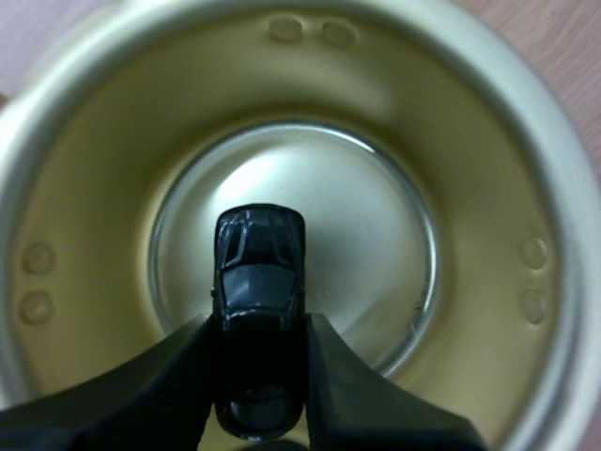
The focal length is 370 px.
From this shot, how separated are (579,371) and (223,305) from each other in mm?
90

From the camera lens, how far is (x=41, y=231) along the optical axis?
10.8 cm

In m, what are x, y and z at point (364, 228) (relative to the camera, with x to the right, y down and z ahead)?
(0.026, 0.000, 0.154)

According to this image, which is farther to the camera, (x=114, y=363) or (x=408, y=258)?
(x=408, y=258)

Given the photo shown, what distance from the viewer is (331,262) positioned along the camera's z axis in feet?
0.510

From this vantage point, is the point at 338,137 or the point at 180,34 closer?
the point at 180,34

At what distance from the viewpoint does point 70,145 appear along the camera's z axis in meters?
0.109

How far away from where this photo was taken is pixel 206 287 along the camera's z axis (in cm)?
15.5

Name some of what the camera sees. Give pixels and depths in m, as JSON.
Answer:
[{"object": "small black toy car", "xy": [260, 272], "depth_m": 0.102}]

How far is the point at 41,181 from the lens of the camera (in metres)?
0.104

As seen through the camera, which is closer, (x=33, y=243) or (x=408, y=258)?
(x=33, y=243)

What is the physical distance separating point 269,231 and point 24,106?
0.075 metres

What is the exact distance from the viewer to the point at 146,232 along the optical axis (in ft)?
0.497

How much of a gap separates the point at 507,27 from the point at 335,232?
11.8 centimetres

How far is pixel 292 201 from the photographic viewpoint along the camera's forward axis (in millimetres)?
155

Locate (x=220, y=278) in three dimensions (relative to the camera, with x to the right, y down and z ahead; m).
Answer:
(-0.023, 0.014, 0.102)

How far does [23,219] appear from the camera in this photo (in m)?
0.102

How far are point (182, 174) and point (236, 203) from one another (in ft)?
0.083
